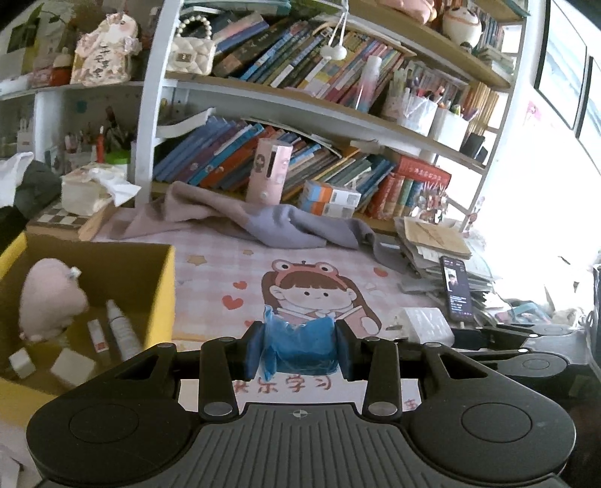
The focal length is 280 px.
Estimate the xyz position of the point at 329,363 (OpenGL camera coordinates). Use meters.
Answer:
(0.013, -0.048, -0.123)

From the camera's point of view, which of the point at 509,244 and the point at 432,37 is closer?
the point at 432,37

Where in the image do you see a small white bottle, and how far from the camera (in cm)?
(121, 332), 27.6 cm

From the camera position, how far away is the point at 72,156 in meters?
0.583

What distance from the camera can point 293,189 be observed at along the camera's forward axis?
2.368ft

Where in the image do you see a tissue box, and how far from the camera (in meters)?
(86,190), 0.390 meters

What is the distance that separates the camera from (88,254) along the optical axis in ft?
0.911

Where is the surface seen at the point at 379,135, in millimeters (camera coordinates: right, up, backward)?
(254, 404, -824)

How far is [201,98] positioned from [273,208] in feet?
1.525

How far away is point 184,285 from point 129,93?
69.6 cm

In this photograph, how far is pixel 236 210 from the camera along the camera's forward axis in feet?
1.844

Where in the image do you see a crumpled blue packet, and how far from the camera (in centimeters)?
(298, 347), 12.6 centimeters

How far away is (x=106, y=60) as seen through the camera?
38.1 cm

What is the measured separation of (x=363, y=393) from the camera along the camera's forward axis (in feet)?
1.112

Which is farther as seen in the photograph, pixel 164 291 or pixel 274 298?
pixel 274 298

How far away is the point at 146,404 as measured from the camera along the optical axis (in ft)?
0.183

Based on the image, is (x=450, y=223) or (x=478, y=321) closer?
(x=478, y=321)

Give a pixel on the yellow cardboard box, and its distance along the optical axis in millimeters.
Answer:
(163,285), 257 millimeters

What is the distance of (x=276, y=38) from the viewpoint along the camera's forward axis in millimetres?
508

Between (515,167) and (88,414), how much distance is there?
1.522m

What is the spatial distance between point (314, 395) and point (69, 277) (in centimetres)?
32.0

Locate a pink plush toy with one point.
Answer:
[48,297]
